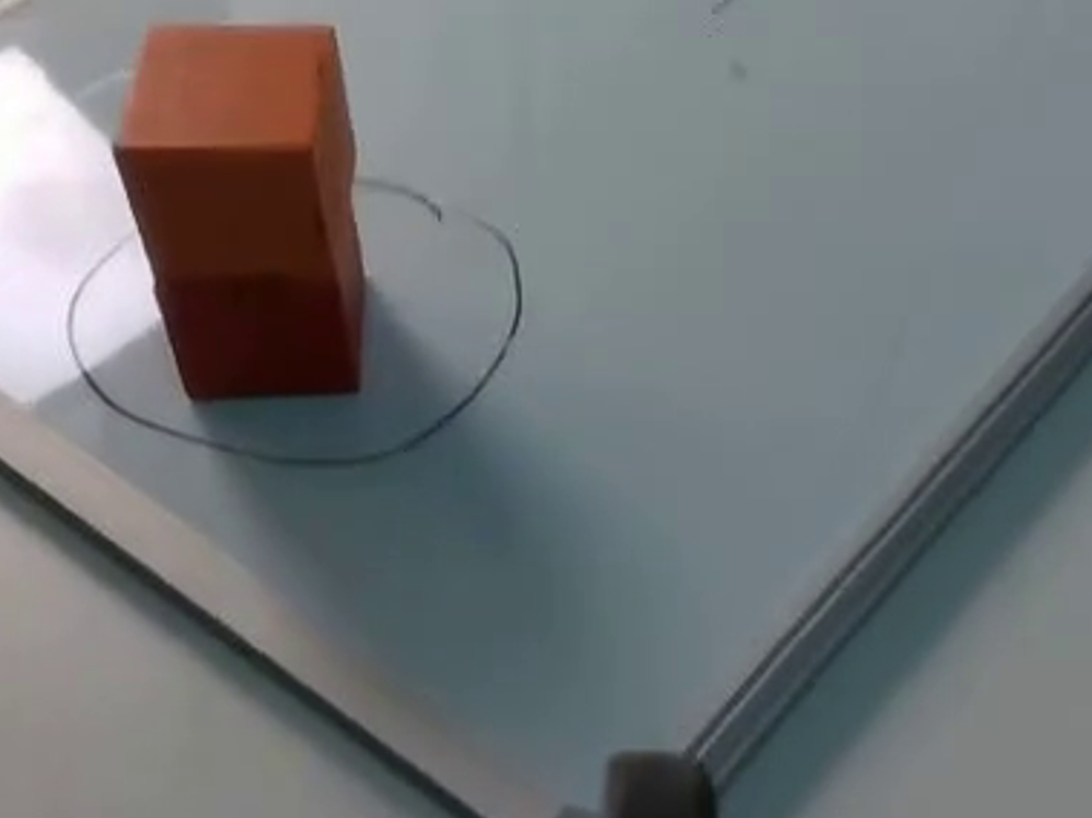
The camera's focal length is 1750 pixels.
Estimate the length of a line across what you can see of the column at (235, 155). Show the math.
Actual size: about 10.6 cm
Opposite edges: (227, 23), (252, 396)
Apparent size = sqrt((252 - 227)^2 + (396 - 23)^2) = 374 px
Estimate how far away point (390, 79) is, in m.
0.605
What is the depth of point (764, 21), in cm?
62.1
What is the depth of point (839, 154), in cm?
57.3
